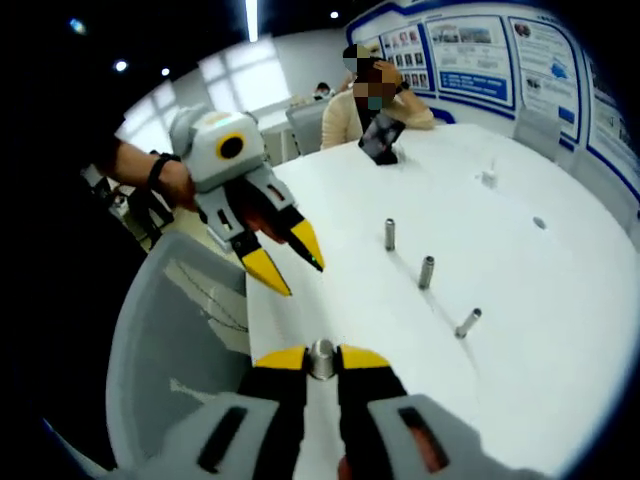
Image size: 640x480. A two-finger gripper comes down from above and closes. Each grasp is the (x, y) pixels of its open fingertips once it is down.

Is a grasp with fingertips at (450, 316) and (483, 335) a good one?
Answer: Yes

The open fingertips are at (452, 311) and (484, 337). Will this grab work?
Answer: Yes

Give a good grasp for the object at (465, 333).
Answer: [[453, 317], [482, 332]]

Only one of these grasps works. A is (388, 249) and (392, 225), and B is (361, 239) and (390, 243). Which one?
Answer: A

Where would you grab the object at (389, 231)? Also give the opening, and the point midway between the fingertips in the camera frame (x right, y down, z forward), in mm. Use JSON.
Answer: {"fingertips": [[376, 236], [404, 237]], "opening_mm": 43, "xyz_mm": [102, -17, 309]}

